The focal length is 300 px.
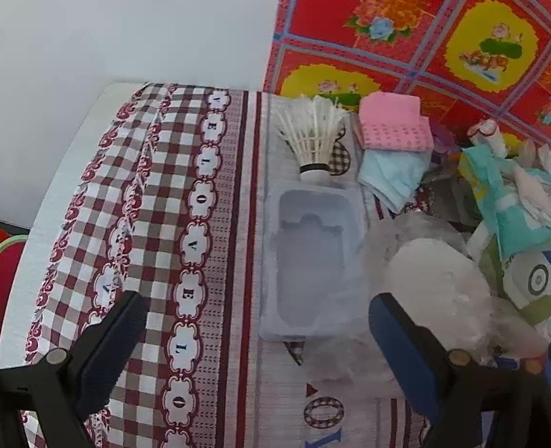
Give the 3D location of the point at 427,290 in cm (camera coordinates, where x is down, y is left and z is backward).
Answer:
(5.4, -12.3, -21.2)

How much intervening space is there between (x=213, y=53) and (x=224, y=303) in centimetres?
24.1

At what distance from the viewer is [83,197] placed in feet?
0.716

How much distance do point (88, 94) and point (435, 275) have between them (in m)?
0.443

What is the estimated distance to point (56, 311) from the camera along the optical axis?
174mm

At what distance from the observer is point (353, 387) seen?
195 millimetres

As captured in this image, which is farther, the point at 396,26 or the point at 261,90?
the point at 261,90

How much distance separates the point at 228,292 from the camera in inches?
8.29

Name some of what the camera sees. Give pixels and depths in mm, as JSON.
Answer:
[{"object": "desk", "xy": [191, 220], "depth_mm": 229}, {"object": "plastic tray", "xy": [309, 259], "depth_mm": 233}, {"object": "shuttlecock", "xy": [313, 138], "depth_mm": 246}]

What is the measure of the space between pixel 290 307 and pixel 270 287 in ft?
0.102

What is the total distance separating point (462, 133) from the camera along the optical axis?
1.087 feet

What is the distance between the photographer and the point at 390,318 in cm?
9.4

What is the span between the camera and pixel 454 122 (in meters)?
0.317

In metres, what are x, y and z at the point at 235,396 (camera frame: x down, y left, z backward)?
(0.119, 0.026, -0.178)

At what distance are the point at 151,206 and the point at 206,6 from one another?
0.191 m

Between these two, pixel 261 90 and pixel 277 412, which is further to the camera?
pixel 261 90

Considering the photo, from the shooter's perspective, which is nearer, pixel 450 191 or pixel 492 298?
pixel 492 298

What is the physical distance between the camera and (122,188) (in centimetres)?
22.7
